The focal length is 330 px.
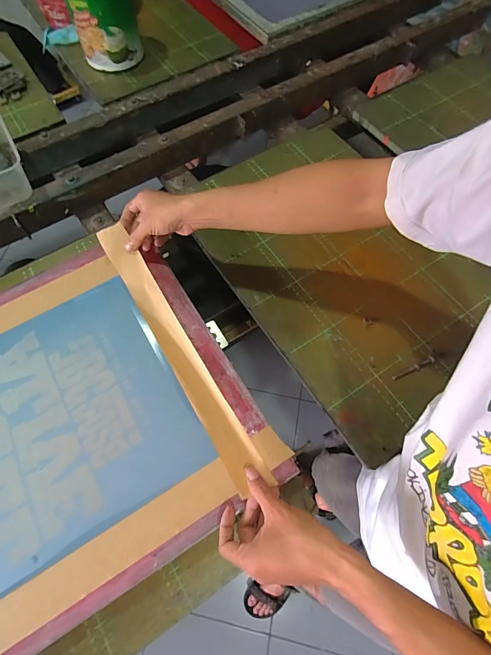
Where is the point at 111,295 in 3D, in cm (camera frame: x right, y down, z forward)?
(-21.7, -5.1, 52.0)

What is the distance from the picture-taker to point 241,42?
0.893 m

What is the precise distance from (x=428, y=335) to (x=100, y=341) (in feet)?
1.712

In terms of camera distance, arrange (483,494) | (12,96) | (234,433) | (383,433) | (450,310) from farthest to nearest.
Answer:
(12,96) > (450,310) > (383,433) > (234,433) > (483,494)

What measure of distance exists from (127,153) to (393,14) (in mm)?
831

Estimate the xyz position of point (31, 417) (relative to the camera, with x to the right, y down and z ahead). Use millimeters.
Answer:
(-301, 126, 446)

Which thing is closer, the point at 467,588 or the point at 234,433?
the point at 467,588

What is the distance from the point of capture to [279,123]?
0.783 m

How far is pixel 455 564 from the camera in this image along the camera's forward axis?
0.305m

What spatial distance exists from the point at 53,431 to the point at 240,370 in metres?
1.054

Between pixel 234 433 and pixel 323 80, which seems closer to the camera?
pixel 234 433

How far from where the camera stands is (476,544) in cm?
28.9

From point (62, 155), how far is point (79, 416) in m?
0.569

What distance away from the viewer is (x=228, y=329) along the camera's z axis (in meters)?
1.237

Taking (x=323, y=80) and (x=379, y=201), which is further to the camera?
(x=323, y=80)

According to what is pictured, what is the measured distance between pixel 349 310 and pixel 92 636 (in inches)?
22.30

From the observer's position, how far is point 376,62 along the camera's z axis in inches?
32.53

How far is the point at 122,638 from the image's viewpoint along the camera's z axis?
38.4cm

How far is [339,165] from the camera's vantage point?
1.309 feet

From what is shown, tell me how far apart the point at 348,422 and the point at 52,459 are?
41.4 cm

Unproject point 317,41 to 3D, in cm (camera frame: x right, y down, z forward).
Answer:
(17.8, -71.5, 84.3)

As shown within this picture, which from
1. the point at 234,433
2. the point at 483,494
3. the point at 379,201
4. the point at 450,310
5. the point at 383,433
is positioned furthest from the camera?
the point at 450,310

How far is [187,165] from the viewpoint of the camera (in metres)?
0.717
